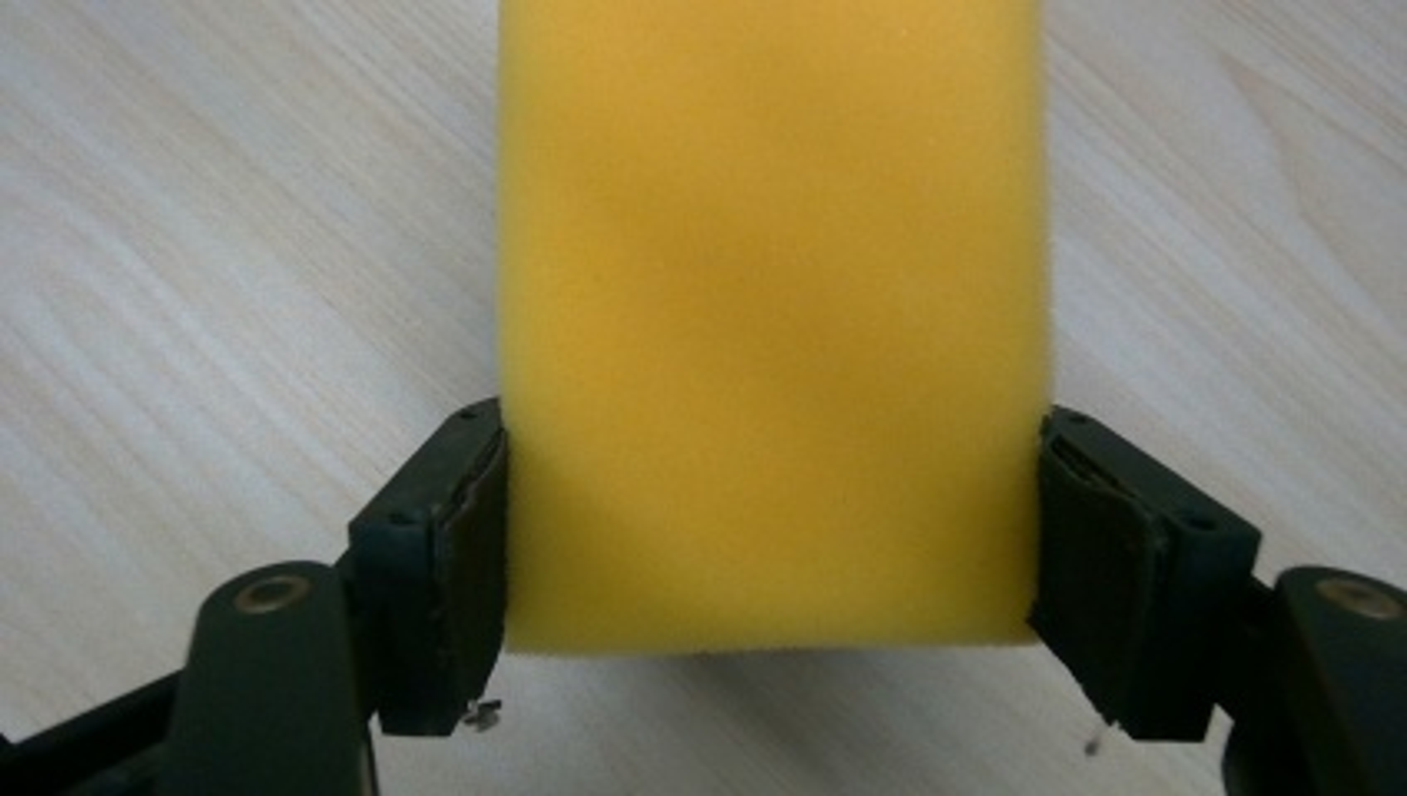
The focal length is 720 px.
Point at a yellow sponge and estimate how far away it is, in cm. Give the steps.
Location: (774, 194)
Edges: (502, 326), (1046, 326)
Apparent size = 1046 - 502 = 544 px
Real size ≈ 6.7 cm
Depth = focal length · real size / apparent size = 720 · 6.7 / 544 = 8.9 cm
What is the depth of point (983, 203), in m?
0.087
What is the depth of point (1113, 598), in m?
0.073
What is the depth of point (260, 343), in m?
0.141
